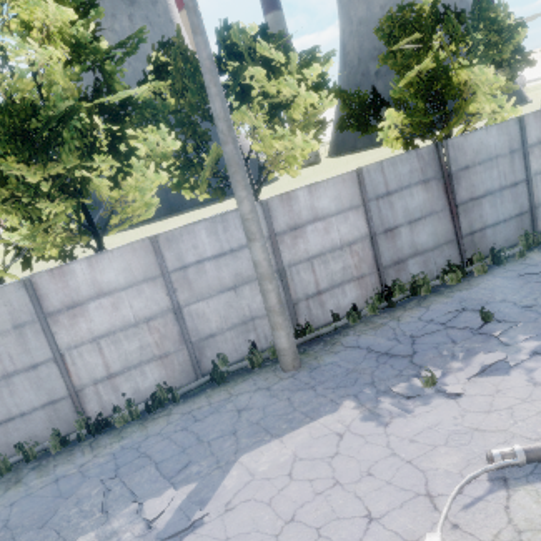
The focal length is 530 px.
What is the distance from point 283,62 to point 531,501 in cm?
1562

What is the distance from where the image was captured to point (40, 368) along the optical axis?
449 inches

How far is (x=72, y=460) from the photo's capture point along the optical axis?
34.6 ft

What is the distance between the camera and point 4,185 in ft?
37.7

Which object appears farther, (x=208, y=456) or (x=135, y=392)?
(x=135, y=392)

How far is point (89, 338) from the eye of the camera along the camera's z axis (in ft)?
38.9

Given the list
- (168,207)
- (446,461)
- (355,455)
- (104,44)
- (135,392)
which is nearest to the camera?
(446,461)

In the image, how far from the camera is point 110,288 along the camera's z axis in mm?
11993

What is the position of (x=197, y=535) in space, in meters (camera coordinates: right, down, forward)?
(-1.07, 3.83, 7.31)

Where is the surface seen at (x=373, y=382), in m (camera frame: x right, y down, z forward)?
(2.02, 2.27, 10.60)

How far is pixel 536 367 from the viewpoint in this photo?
9.61 m

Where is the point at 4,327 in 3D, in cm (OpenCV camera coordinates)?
(-571, 124, 1099)

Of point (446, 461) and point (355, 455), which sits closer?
point (446, 461)

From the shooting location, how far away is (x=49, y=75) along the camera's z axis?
1442 cm

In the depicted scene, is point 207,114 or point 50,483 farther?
point 207,114

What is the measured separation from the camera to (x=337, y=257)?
1447cm

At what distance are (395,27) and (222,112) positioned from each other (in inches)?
442

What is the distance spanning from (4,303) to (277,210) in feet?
22.1

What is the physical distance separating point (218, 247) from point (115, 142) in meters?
3.78

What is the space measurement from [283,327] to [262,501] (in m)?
4.74

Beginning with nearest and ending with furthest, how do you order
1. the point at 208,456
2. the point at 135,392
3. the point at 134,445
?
the point at 208,456, the point at 134,445, the point at 135,392

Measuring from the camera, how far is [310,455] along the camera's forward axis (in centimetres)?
861

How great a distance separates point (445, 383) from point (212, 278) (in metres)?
5.92
